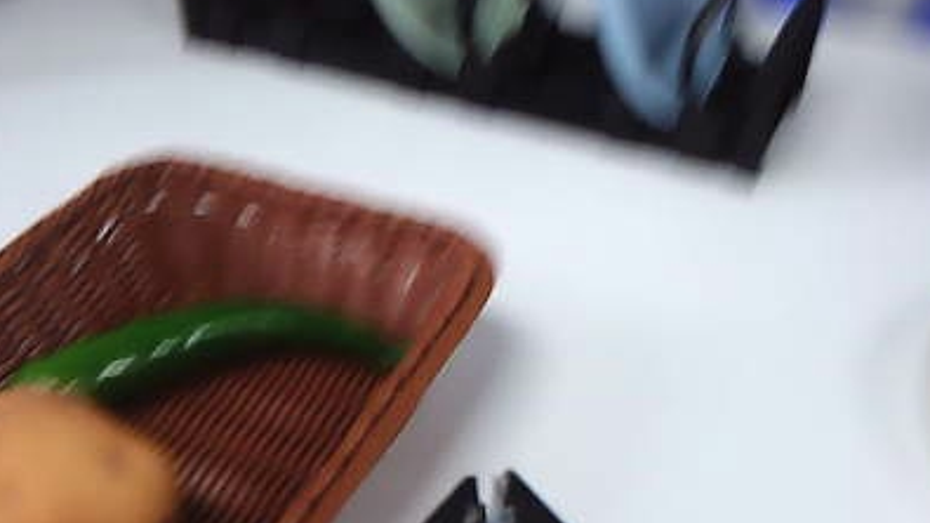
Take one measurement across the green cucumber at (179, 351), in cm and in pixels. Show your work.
Actual span ≈ 14.4 cm
Endpoints: (13, 372), (375, 327)
Span in pixels = √((375 − 13)² + (372 − 327)²) = 365 px
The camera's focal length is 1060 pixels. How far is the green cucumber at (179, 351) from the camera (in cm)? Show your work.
Distance = focal length × actual span / span in pixels = 1060 × 14.4 / 365 = 41.8 cm
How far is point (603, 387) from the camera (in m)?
0.48
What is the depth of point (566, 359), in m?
0.49
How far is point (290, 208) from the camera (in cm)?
47.3
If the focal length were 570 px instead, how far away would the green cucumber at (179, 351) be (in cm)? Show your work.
Distance = focal length × actual span / span in pixels = 570 × 14.4 / 365 = 22.5 cm
